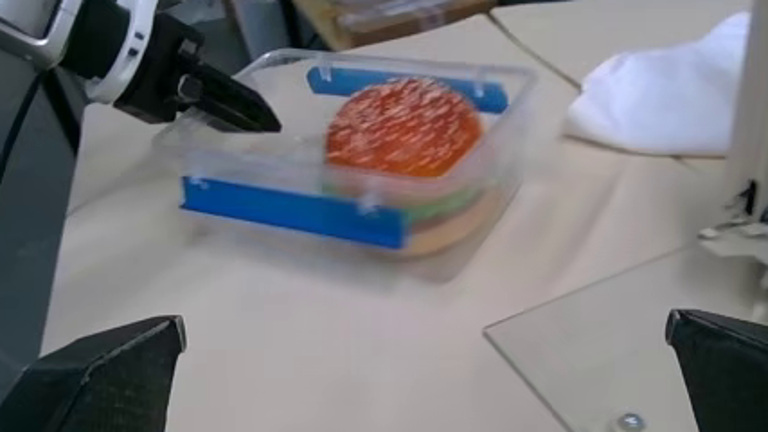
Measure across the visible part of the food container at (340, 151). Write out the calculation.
Actual size ≈ 21.6 cm
Edges: (159, 138), (523, 166)
Size in pixels = sqrt((523 - 159)^2 + (166 - 138)^2) = 365 px
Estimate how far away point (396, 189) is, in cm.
35.5
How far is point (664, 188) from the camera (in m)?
0.41
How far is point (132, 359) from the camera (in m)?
0.08
